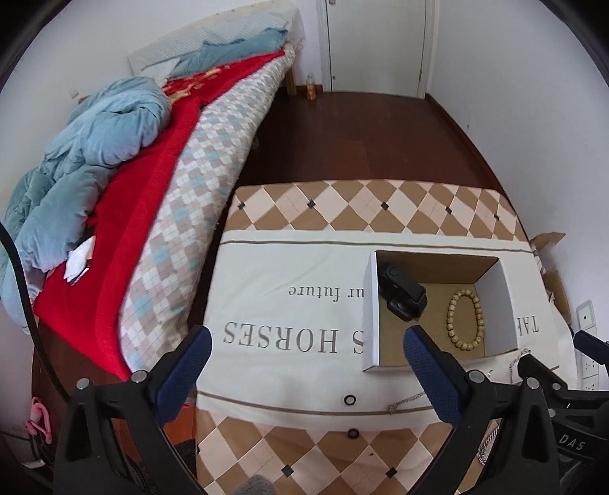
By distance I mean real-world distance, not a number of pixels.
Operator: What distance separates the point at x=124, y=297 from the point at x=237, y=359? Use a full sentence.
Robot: The distance from the point at x=124, y=297 to the point at x=237, y=359 is 20.3 centimeters.
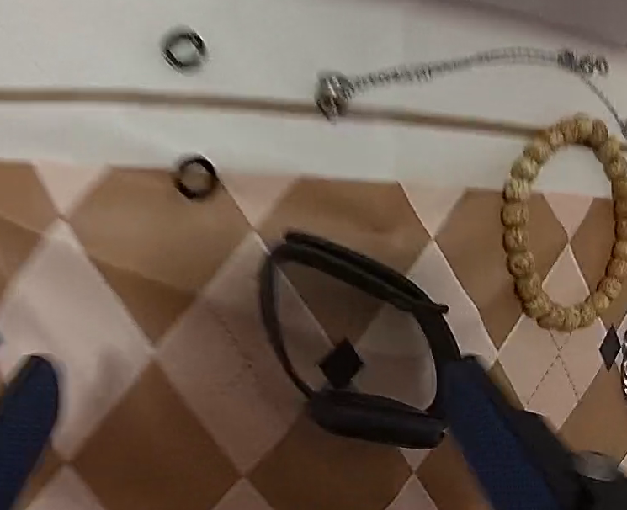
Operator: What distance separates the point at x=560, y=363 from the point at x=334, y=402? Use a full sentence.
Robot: The distance from the point at x=560, y=363 to the point at x=334, y=402 is 9.9 centimeters.
